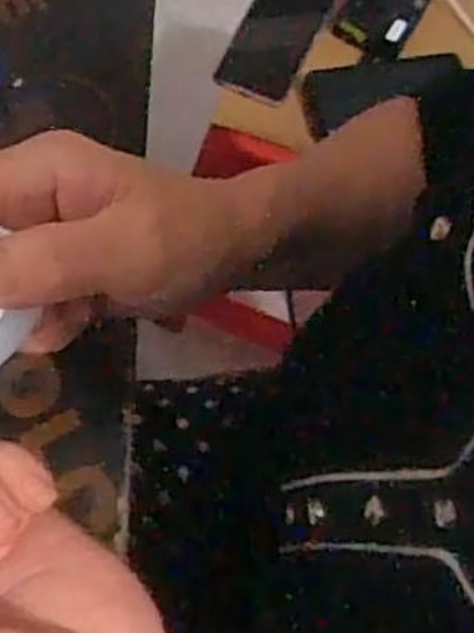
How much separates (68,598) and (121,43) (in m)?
0.279

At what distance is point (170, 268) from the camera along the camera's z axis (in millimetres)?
278

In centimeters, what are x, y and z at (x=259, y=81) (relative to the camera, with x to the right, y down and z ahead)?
(2.3, -23.1, 82.5)

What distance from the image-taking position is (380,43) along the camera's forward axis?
2.726 ft

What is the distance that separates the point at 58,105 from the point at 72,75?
0.018 metres

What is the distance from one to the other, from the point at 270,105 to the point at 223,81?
0.172 feet

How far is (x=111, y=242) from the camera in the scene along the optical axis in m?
0.268

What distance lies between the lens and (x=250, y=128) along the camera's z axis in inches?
31.87

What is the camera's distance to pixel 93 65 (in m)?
0.432

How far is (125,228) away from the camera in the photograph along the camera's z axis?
272 mm

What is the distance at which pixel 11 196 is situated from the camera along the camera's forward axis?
0.883ft

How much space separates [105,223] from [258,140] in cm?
55.4

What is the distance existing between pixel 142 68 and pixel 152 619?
0.267m

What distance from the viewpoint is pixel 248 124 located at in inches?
31.89

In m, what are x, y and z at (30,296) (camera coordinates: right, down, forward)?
(-0.064, -0.006, 0.261)

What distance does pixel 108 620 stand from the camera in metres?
0.285

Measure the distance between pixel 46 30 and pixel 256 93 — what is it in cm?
41.2

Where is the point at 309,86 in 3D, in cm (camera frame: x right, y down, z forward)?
(7.1, -22.4, 81.9)
